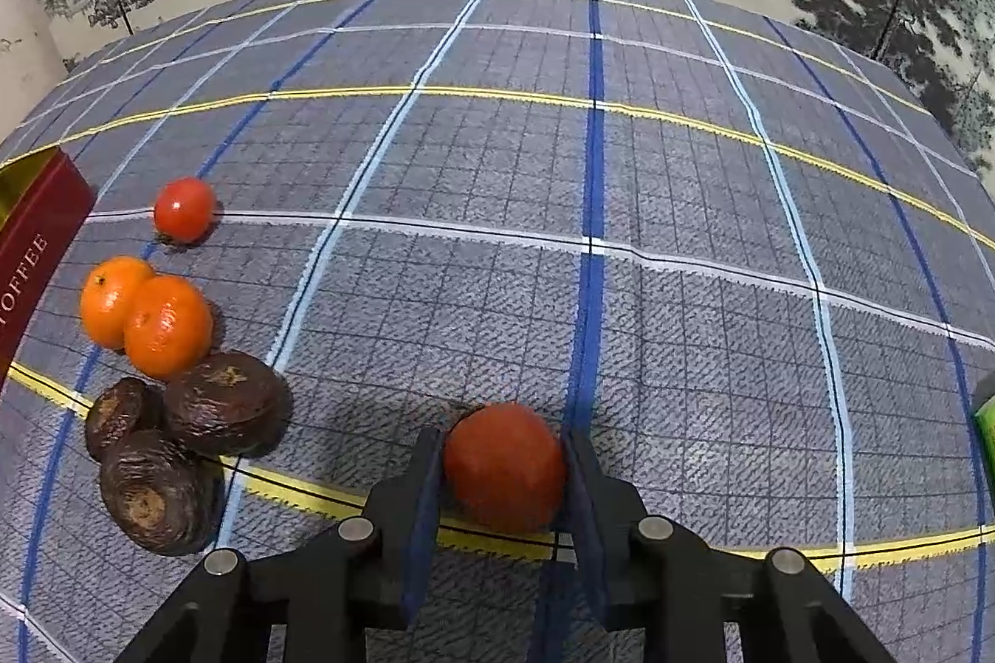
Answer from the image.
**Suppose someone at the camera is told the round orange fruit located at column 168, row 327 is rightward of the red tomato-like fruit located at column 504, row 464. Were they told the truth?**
no

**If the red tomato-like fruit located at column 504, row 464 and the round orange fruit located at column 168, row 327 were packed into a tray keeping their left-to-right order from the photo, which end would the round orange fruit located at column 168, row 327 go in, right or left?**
left

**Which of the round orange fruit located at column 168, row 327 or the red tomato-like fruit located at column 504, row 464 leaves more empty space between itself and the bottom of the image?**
the round orange fruit

